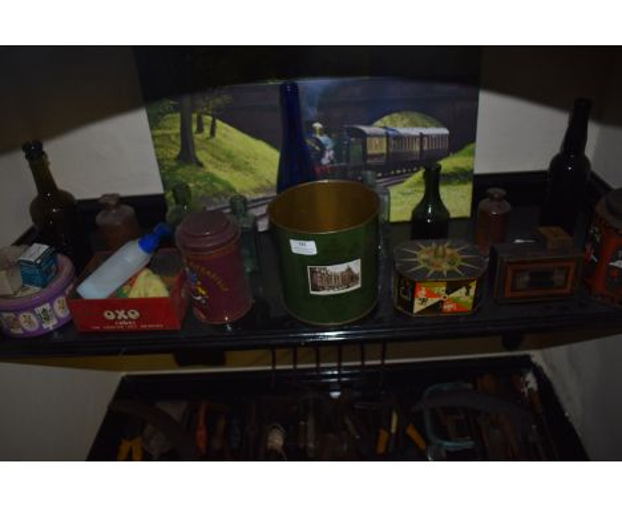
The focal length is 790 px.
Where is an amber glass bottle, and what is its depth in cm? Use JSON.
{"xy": [55, 209], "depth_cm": 160.5}
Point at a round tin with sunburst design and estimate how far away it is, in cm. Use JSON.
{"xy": [437, 277], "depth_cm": 145.1}
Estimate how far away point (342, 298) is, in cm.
145.6
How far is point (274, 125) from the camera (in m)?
1.652
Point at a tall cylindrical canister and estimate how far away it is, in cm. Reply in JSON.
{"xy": [327, 250], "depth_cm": 137.9}
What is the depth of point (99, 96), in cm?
162.1
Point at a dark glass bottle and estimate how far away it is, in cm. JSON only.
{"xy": [569, 173], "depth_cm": 160.1}
